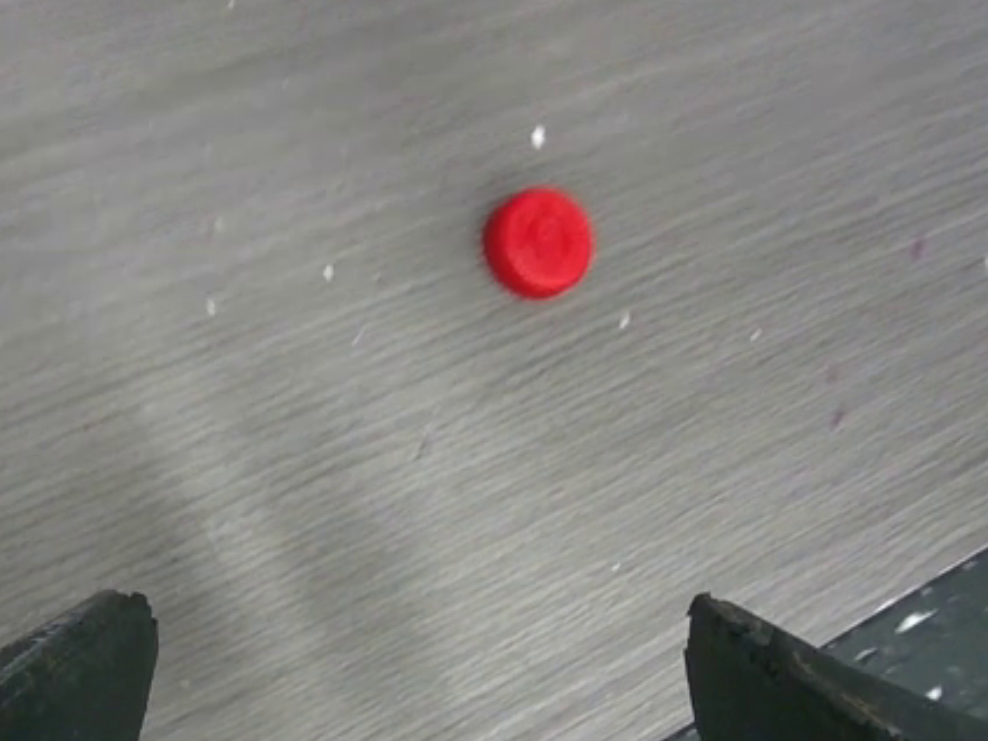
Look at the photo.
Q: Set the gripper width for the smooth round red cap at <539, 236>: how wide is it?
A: Roughly 0.032 m.
